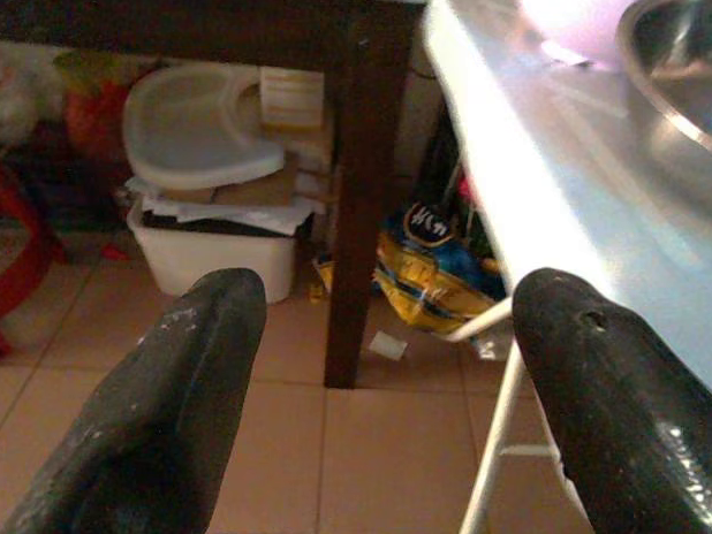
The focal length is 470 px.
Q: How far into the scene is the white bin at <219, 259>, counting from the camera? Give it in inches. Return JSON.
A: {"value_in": 35.4}
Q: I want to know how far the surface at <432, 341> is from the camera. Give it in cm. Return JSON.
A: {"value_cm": 97.4}
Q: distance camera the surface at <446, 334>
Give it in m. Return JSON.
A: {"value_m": 0.850}
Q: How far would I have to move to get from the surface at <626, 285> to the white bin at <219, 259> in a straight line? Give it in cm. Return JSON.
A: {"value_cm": 82.9}
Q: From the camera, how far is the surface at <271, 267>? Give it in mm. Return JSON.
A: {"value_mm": 913}
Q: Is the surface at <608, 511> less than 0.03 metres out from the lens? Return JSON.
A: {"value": false}
